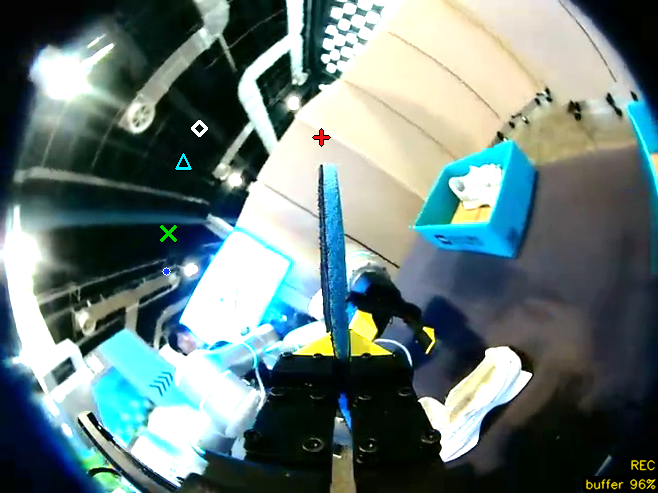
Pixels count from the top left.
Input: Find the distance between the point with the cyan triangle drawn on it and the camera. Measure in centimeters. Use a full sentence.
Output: From where the picture was taken, the point with the cyan triangle drawn on it is about 369 cm away.
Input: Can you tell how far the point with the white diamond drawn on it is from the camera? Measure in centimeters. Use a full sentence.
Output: Relative to the camera, the point with the white diamond drawn on it sits at a depth of 349 cm.
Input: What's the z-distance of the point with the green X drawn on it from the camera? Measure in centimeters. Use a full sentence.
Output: The estimated depth of the point with the green X drawn on it from the camera is 428 cm.
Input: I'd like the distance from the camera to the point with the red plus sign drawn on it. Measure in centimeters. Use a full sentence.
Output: The camera is separated from the point with the red plus sign drawn on it by 169 cm.
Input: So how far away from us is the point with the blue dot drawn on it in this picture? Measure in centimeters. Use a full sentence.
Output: The z-distance from the camera to the point with the blue dot drawn on it is 448 cm.
